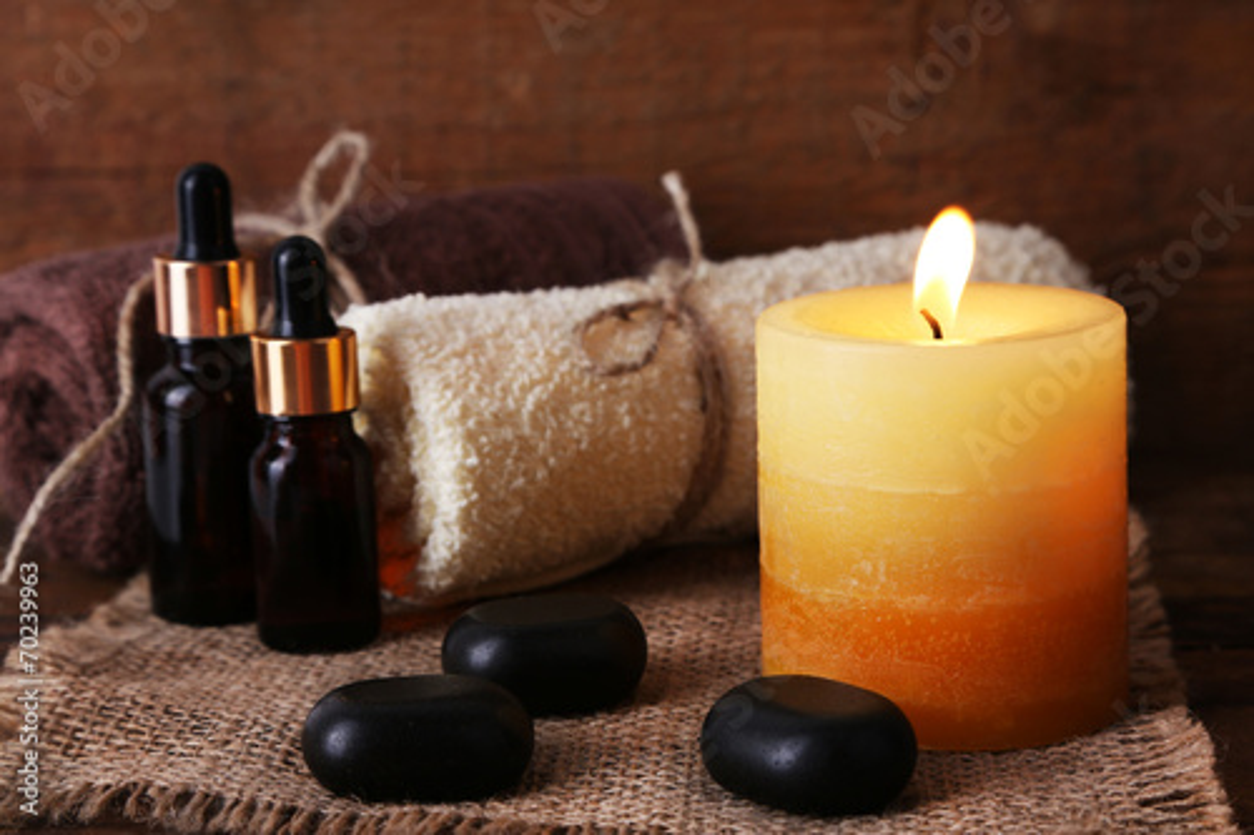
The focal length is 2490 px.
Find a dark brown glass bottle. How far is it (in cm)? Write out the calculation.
Location: (199, 414)
Edges: (199, 620), (204, 164)
Span in pixels = √((204 − 199)² + (620 − 164)²) = 456 px
Real span ≈ 10.3 cm
Depth = focal length × real span ÷ span in pixels = 2490 × 10.3 ÷ 456 = 56.2 cm
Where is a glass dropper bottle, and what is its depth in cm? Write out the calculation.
Location: (312, 472)
Edges: (297, 236), (322, 648)
Span in pixels = √((322 − 297)² + (648 − 236)²) = 413 px
Real span ≈ 8.9 cm
Depth = focal length × real span ÷ span in pixels = 2490 × 8.9 ÷ 413 = 53.7 cm
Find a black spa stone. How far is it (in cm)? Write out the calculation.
Location: (417, 738)
Edges: (302, 740), (532, 738)
Span in pixels = √((532 − 302)² + (740 − 738)²) = 230 px
Real span ≈ 4.2 cm
Depth = focal length × real span ÷ span in pixels = 2490 × 4.2 ÷ 230 = 45.5 cm
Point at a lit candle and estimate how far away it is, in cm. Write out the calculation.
Location: (949, 497)
Edges: (934, 226), (994, 748)
Span in pixels = √((994 − 934)² + (748 − 226)²) = 525 px
Real span ≈ 10.0 cm
Depth = focal length × real span ÷ span in pixels = 2490 × 10.0 ÷ 525 = 47.4 cm
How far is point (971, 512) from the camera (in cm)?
46.8
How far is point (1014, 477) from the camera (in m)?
0.47
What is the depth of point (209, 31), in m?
0.70
